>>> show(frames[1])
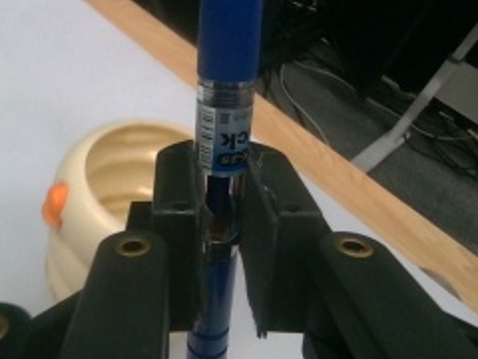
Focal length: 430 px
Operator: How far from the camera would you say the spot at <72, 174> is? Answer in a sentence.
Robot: Along the camera's viewing axis, the spot at <72, 174> is 19.5 centimeters out.
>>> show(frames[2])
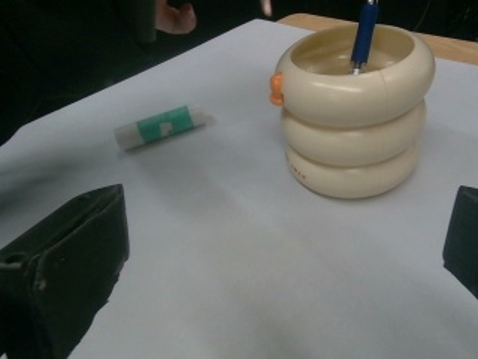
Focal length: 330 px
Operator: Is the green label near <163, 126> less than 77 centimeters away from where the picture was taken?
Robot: yep
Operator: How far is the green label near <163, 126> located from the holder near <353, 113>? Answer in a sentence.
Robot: The distance of the green label near <163, 126> from the holder near <353, 113> is about 22.2 centimeters.
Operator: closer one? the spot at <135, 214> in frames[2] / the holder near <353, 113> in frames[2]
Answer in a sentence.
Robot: Depth-wise, of the spot at <135, 214> in frames[2] and the holder near <353, 113> in frames[2], the nearer is the holder near <353, 113> in frames[2].
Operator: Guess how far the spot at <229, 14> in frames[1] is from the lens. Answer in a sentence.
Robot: The spot at <229, 14> in frames[1] lies at roughly 6.8 centimeters from the camera.
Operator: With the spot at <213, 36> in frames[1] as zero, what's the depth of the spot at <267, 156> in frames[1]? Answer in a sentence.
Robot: With the spot at <213, 36> in frames[1] set to zero depth, the spot at <267, 156> in frames[1] sits at 2.4 centimeters.
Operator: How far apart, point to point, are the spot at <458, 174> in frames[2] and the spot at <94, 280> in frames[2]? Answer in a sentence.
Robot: Measured in 3D, the distance from the spot at <458, 174> in frames[2] to the spot at <94, 280> in frames[2] is 25.9 centimeters.
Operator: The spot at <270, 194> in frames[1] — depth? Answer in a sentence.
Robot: The camera sees the spot at <270, 194> in frames[1] at a depth of 8.0 centimeters.
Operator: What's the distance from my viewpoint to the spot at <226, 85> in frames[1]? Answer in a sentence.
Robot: Relative to the camera, the spot at <226, 85> in frames[1] sits at a depth of 7.3 centimeters.
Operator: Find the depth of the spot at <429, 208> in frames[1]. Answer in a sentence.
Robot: Along the camera's viewing axis, the spot at <429, 208> in frames[1] is 160.2 centimeters out.
